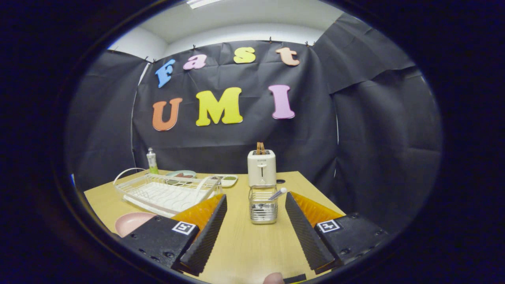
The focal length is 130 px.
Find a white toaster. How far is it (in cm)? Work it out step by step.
Pixel: (262, 172)
Opposite edges: (247, 168), (275, 167)
Apparent span = sqrt((275 - 247)^2 + (168 - 167)^2) = 28 px
Physical span: about 11.6 cm
Distance from the camera = focal length * physical span / apparent span = 130 * 11.6 / 28 = 53.9 cm
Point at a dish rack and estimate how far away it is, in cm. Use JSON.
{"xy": [165, 194], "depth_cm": 36.6}
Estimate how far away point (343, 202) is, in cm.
67.9
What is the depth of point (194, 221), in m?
0.075
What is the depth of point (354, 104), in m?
0.572
